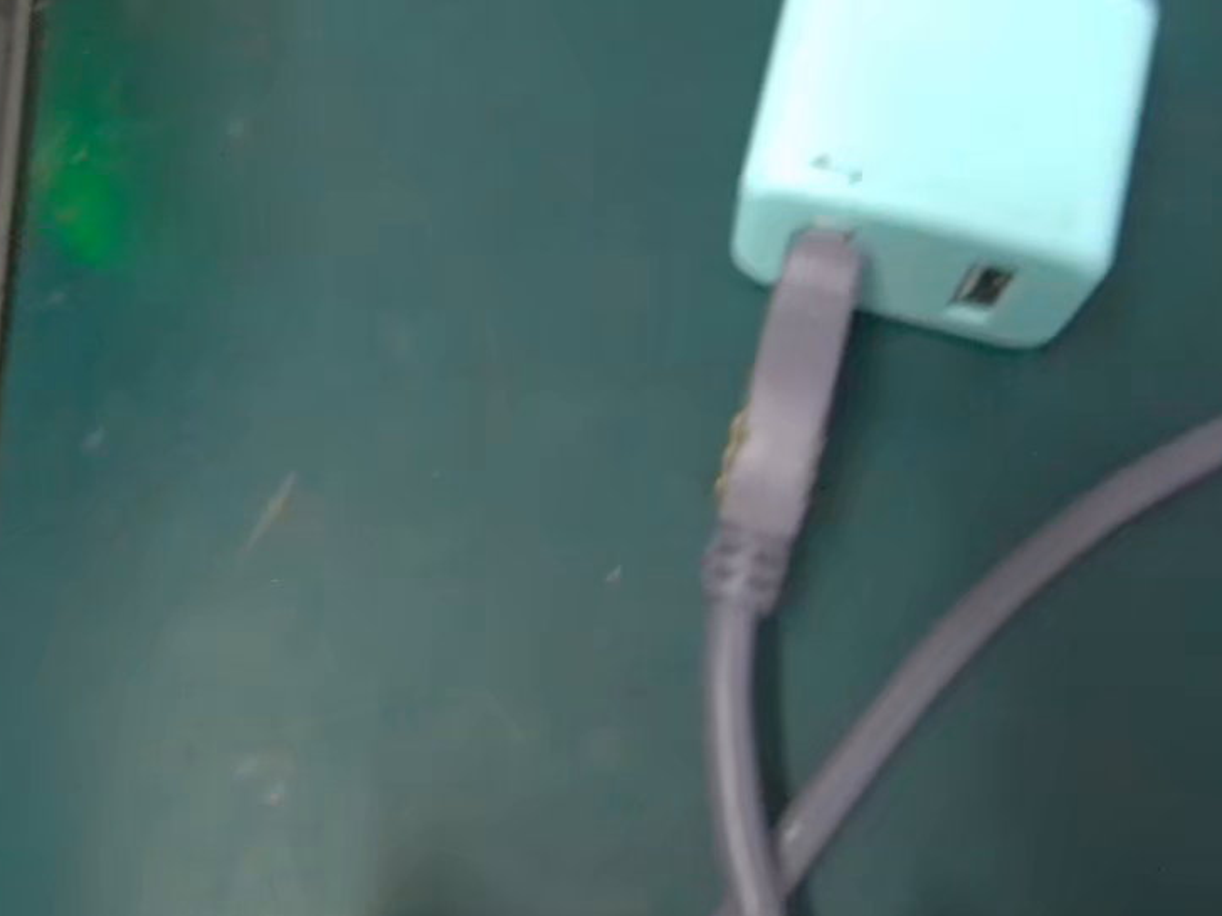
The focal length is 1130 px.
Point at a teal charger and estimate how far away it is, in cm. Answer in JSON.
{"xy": [950, 105], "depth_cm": 12.4}
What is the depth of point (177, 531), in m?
0.140
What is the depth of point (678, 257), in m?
0.148
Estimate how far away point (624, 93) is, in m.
0.159
